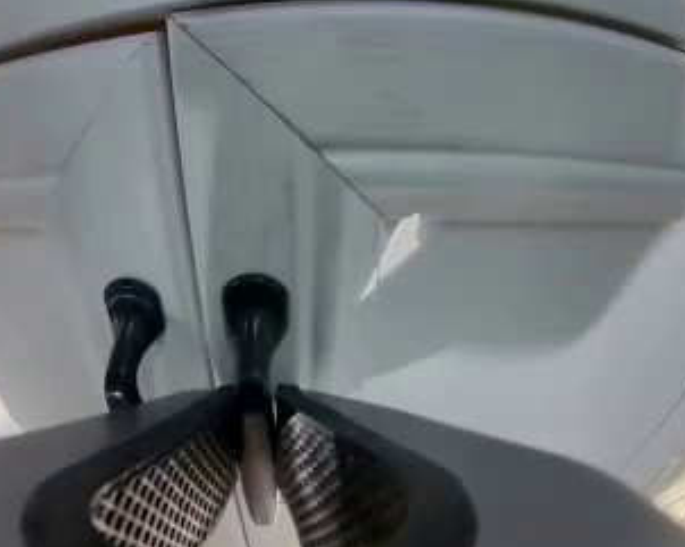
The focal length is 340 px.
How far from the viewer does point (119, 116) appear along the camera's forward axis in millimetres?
65

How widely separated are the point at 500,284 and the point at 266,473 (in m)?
0.094

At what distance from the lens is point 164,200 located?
3.04 inches

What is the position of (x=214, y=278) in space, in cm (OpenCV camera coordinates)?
(-3.5, 0.2, 9.0)

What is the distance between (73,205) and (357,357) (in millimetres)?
96

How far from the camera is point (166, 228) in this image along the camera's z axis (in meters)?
0.081

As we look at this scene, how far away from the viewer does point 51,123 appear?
0.206 feet

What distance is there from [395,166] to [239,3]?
50 millimetres

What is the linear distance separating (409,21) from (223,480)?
132 mm

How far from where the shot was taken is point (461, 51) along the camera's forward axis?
0.207ft

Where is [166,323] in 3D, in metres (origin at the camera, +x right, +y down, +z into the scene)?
(-0.052, 0.017, 0.096)

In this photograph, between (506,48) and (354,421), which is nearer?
(506,48)

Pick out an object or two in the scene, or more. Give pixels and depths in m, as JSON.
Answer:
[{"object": "cabinet door", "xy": [516, 246], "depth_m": 0.093}]

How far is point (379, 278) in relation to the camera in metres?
0.094

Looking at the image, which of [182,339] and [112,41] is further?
[182,339]

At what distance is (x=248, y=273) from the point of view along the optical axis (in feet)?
0.297

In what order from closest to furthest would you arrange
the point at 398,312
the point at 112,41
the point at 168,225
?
the point at 112,41
the point at 168,225
the point at 398,312

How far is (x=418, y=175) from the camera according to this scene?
78 mm
